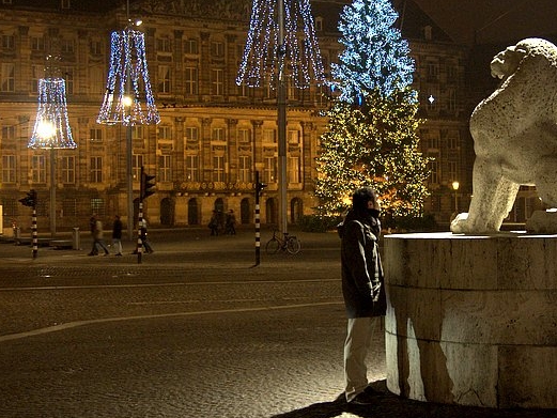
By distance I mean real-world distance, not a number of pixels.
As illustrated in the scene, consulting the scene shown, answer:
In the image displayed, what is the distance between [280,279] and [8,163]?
51.8 meters

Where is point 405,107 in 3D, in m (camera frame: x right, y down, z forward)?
(5.93, -4.73, 42.94)

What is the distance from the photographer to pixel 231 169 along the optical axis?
241 ft

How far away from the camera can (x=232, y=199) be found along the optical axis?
72.4 meters

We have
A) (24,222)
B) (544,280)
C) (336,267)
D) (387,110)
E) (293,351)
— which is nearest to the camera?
(544,280)

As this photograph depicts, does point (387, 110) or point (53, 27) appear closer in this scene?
point (387, 110)

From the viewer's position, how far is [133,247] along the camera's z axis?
37.2 m

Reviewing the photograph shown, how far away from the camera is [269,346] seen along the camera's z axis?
10.0m

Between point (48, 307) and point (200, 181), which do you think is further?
point (200, 181)

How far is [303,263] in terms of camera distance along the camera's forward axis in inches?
1014

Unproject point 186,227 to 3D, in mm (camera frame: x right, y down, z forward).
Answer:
(-6644, 1312, 67913)

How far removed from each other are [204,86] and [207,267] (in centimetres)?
4942

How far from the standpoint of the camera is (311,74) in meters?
74.0

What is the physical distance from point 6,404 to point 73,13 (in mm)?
65347

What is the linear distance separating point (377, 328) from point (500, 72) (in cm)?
468

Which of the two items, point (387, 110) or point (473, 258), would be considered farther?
point (387, 110)

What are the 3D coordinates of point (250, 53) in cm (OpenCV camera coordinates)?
(-199, -1115, 6681)

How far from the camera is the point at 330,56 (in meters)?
77.5

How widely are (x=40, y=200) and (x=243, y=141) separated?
16.4 metres

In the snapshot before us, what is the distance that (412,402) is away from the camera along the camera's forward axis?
6.91 meters

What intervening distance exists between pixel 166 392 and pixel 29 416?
1144 millimetres

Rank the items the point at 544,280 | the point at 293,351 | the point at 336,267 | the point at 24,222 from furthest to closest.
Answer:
the point at 24,222 > the point at 336,267 > the point at 293,351 > the point at 544,280

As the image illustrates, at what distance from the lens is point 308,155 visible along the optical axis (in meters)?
75.1
